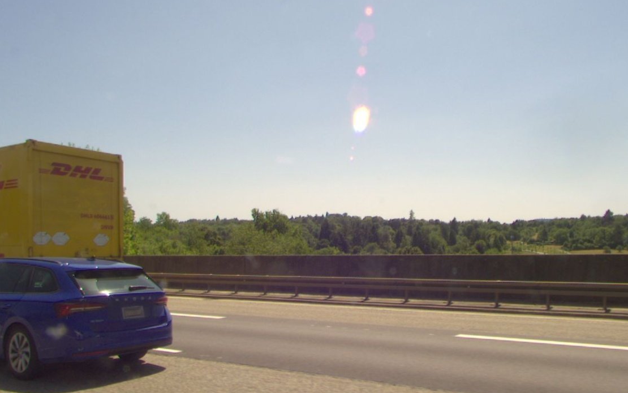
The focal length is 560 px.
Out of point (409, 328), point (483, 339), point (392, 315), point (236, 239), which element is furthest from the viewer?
point (236, 239)

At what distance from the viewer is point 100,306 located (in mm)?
6373

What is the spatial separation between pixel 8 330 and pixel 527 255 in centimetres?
1293

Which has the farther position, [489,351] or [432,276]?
[432,276]

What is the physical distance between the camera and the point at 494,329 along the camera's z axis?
1106 cm

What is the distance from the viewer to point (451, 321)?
40.7ft

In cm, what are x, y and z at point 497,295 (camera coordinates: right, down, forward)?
(511, 266, 1513)

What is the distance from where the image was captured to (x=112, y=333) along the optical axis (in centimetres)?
636

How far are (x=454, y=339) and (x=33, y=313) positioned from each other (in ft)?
22.1

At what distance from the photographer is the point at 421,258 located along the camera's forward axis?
55.3 feet

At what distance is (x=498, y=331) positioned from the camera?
1087cm

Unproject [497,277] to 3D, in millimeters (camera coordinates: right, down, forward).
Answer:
(5245, 2216, 15554)

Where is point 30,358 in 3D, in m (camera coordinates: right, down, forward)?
(-3.42, 1.88, 6.69)

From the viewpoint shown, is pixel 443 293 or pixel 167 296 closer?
pixel 167 296

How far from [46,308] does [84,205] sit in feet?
26.0

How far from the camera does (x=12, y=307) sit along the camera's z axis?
693 centimetres

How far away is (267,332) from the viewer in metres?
10.7

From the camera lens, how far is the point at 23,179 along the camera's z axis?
13.2m

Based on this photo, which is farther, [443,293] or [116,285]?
[443,293]

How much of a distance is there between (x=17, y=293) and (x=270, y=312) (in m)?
8.07

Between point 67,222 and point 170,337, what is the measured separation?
7.89 m

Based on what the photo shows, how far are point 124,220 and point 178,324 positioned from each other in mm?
8378

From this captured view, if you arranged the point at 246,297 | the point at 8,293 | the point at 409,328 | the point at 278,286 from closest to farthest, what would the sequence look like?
the point at 8,293 < the point at 409,328 < the point at 246,297 < the point at 278,286
